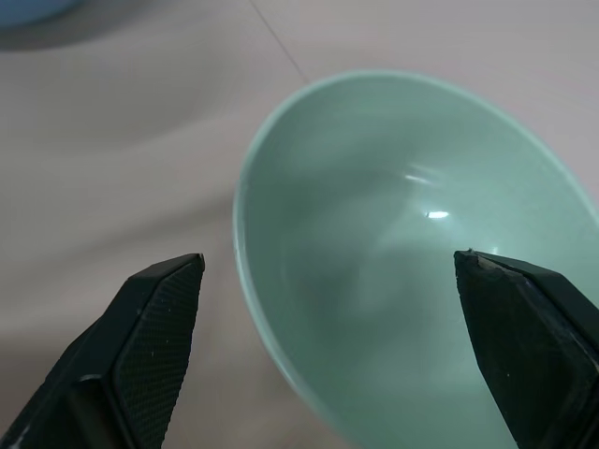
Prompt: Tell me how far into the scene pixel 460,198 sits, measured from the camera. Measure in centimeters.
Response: The depth is 17.1 centimeters.

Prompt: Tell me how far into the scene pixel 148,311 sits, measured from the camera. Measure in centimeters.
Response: The depth is 6.7 centimeters.

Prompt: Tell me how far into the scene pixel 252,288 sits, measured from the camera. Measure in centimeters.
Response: The depth is 9.9 centimeters.

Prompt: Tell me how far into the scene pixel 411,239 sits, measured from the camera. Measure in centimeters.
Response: The depth is 16.6 centimeters.

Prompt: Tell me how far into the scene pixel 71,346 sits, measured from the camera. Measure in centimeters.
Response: The depth is 6.2 centimeters.

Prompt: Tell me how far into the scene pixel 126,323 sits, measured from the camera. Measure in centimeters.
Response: The depth is 6.4 centimeters.

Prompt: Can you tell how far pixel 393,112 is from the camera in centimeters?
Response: That's 15.6 centimeters.

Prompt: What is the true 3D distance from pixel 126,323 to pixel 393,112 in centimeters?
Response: About 13.3 centimeters.

